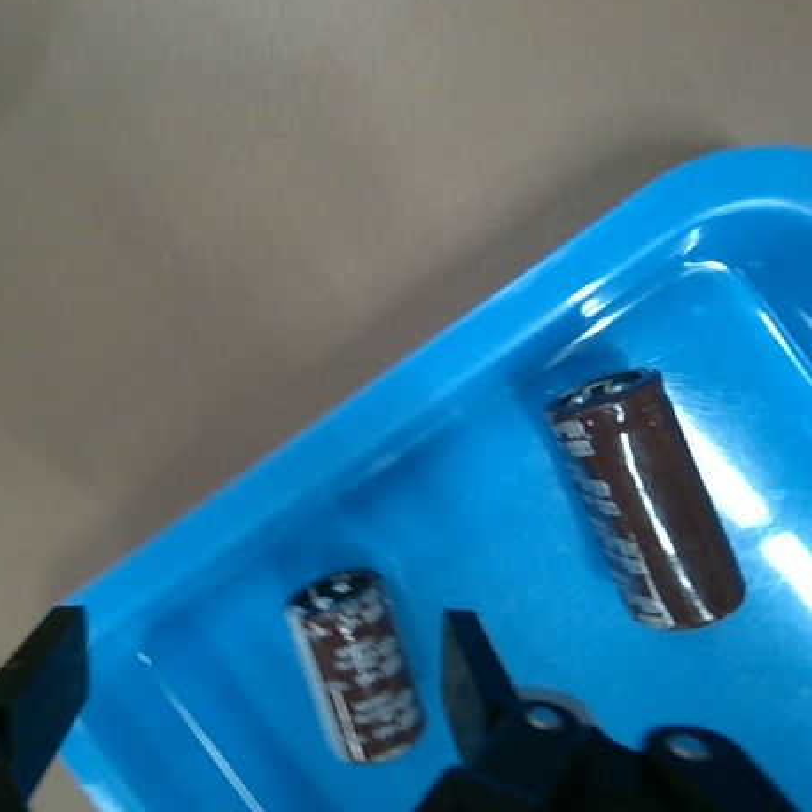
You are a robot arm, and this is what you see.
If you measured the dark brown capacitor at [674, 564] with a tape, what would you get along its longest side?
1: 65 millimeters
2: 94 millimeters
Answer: 1
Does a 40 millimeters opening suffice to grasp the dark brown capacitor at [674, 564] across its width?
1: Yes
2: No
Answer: 1
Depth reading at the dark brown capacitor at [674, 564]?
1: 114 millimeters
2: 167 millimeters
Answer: 2
